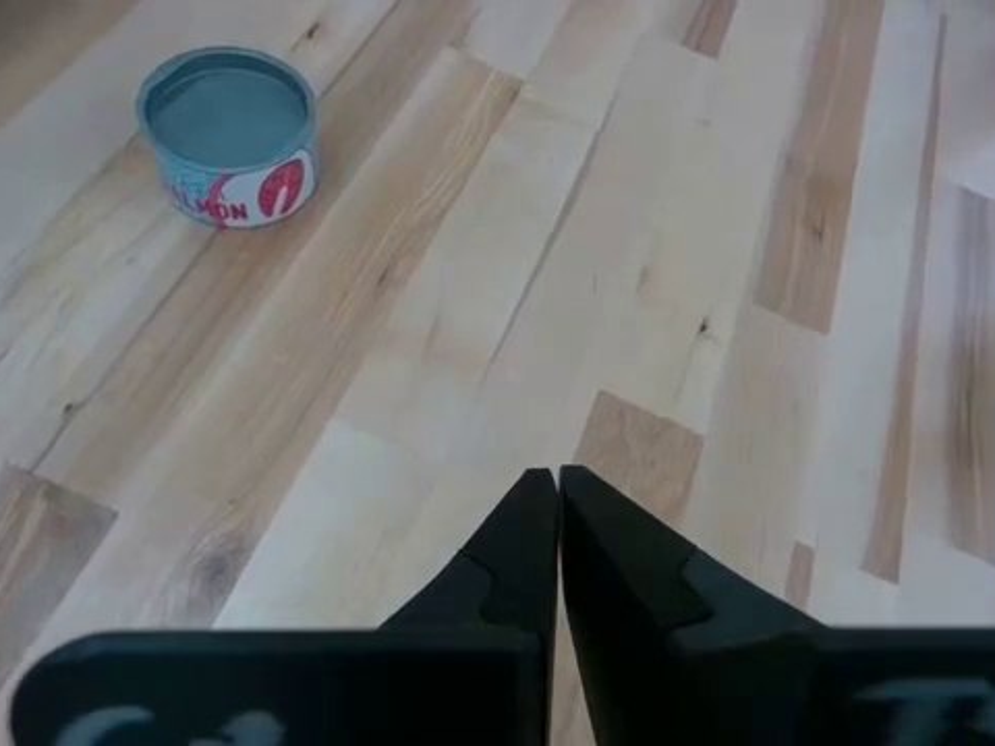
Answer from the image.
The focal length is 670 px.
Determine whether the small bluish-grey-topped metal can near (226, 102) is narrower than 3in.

yes

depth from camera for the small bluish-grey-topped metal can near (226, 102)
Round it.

roughly 0.26m

